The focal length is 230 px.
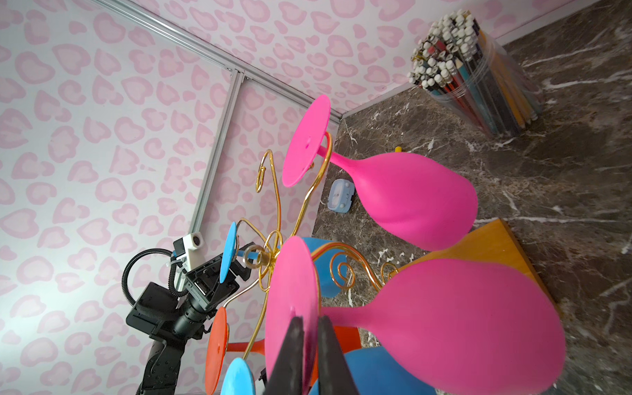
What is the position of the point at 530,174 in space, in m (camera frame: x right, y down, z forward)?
(0.299, -0.030, 0.336)

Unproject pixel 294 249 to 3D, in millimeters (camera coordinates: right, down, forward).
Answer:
(-11, 24, 117)

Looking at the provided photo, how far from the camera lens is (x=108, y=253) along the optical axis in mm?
653

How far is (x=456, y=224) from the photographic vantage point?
21.8 centimetres

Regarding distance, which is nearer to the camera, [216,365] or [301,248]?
[301,248]

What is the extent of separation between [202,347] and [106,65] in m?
0.86

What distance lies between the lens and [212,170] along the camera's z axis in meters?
0.73

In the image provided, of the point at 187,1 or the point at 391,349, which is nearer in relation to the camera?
the point at 391,349

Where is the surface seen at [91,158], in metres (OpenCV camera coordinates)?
(-0.628, -0.103, 0.625)

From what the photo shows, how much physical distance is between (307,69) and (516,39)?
1.589 ft

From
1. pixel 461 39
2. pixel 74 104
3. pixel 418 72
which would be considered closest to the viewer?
pixel 461 39

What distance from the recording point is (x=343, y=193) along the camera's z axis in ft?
2.17

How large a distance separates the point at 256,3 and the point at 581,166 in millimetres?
639

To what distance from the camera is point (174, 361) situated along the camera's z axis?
418 millimetres

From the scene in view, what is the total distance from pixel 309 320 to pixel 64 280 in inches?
34.78

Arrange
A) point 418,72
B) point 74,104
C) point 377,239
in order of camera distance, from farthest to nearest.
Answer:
point 74,104
point 377,239
point 418,72

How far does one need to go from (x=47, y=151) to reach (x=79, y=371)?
57.8 cm

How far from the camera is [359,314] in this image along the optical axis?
0.12 m

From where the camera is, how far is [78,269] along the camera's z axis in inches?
24.61

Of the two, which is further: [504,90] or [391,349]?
[504,90]

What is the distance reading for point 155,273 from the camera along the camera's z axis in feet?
2.32

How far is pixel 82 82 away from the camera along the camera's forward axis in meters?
0.61

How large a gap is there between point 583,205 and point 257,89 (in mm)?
823
